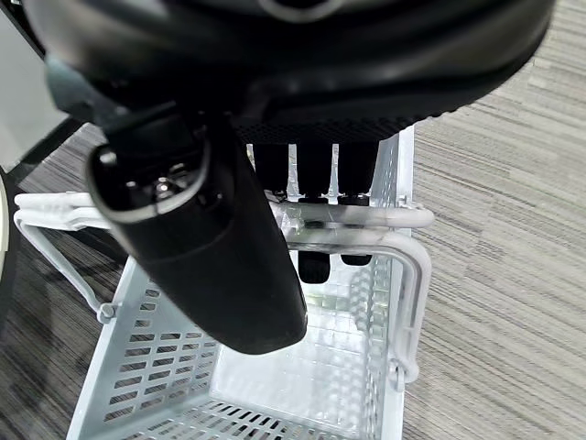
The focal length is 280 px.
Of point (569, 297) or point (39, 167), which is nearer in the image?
point (569, 297)

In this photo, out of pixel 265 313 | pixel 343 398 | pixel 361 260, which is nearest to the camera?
pixel 265 313

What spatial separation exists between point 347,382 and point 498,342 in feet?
1.208

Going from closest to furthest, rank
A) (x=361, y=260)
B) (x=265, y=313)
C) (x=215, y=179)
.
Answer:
(x=215, y=179)
(x=265, y=313)
(x=361, y=260)

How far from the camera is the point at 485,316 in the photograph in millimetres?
589

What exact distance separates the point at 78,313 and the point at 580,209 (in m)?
1.289

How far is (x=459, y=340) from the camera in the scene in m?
0.572

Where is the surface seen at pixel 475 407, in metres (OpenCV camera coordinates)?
(0.344, 0.335, 0.516)

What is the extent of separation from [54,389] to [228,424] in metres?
0.553

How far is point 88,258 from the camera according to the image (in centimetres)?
77.2

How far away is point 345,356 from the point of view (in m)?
0.436

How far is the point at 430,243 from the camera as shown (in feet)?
2.238

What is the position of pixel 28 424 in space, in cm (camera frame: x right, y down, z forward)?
(-58.0, 43.2, 59.3)

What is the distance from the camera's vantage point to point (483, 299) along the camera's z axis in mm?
606

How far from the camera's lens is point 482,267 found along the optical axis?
640 mm

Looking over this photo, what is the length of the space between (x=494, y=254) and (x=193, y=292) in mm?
773

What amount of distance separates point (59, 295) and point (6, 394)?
0.787ft

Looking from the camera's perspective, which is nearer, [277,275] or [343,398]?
[277,275]

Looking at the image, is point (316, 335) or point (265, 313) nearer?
point (265, 313)

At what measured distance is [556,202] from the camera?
2.297ft

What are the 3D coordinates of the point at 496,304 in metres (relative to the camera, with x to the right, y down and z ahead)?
(0.443, 0.164, 0.598)

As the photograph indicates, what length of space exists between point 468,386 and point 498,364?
77mm

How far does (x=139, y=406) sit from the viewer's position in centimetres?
28.1
